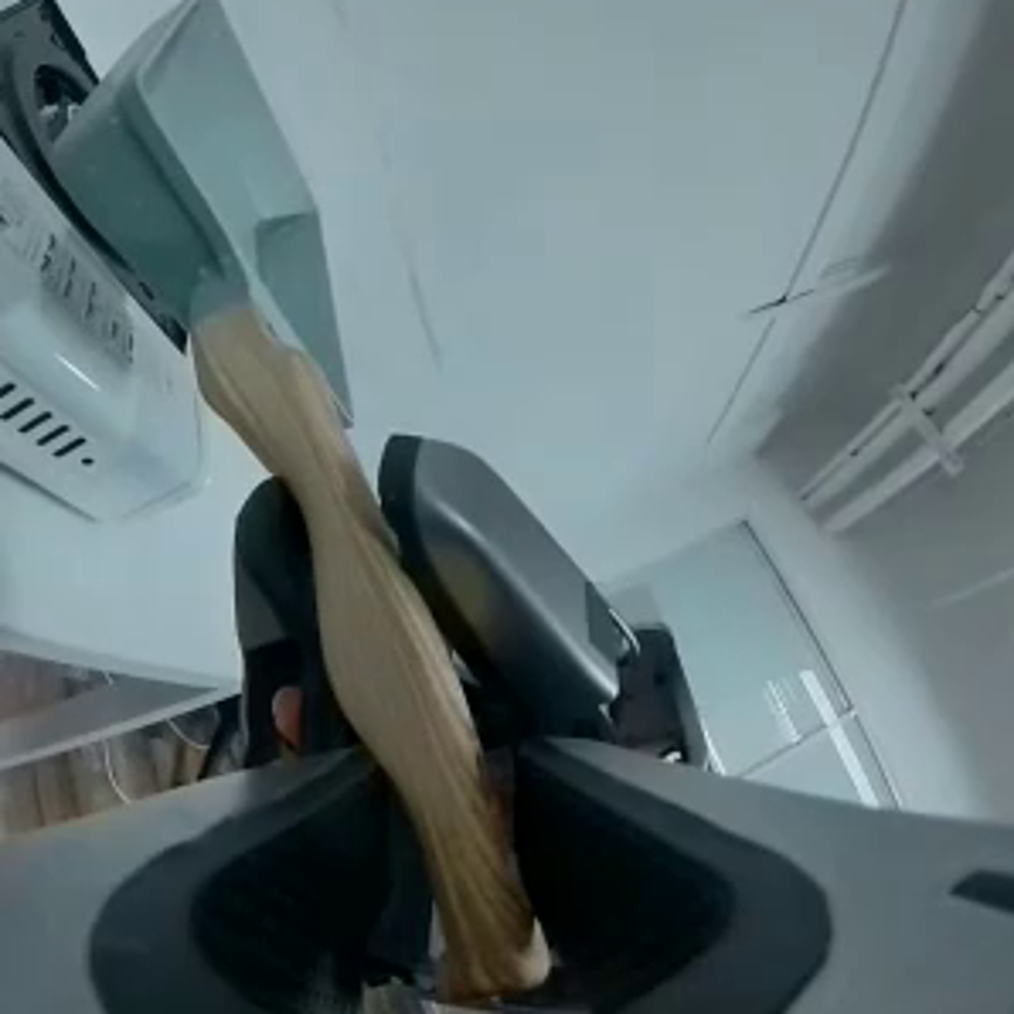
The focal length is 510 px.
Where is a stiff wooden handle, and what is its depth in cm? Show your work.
Position in the image: (386, 655)
Endpoints: (326, 668), (434, 624)
Size in pixels = sqrt((434 - 326)^2 + (668 - 624)^2) = 117 px
Actual size: about 1.9 cm
Distance = focal length * actual size / size in pixels = 510 * 1.9 / 117 = 8.3 cm
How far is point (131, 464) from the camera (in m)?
0.246
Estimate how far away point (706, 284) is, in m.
1.172
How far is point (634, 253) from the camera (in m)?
0.994
